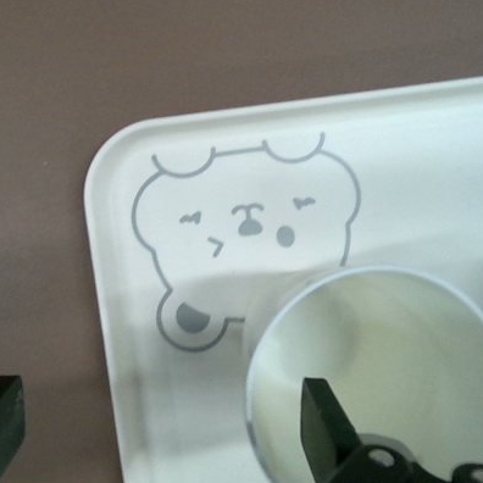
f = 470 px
In this camera frame, the fingers aim at the tray at (x=447, y=179) once they move up.
Measured from the fingertips, the cup at (x=414, y=362) is 4.3 in away.
The forward distance from the fingertips along the tool axis to the tray at (x=447, y=179) is 2.2 in.
With the gripper as reference, the tray at (x=447, y=179) sits to the right.
